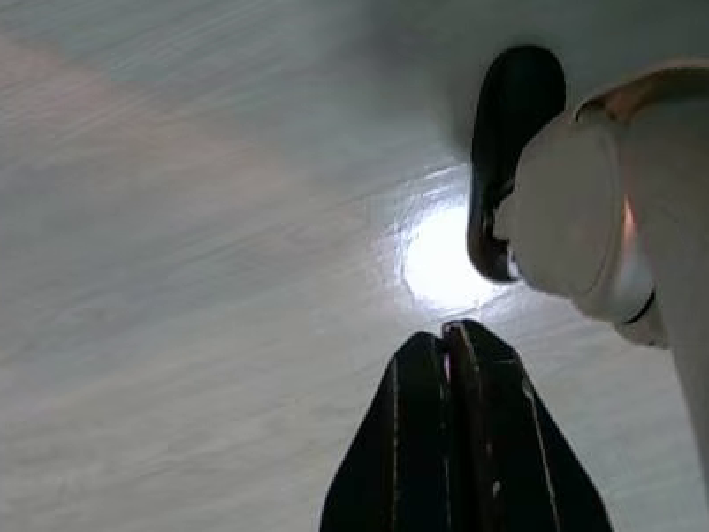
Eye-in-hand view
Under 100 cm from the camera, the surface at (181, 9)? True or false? true
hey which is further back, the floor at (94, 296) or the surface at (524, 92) the floor at (94, 296)
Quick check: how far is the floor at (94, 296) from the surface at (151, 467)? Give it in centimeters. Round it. 18 cm
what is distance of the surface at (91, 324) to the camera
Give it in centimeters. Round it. 67 cm
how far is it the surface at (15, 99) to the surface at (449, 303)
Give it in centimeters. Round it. 41 cm
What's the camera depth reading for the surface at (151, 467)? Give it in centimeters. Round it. 70 cm
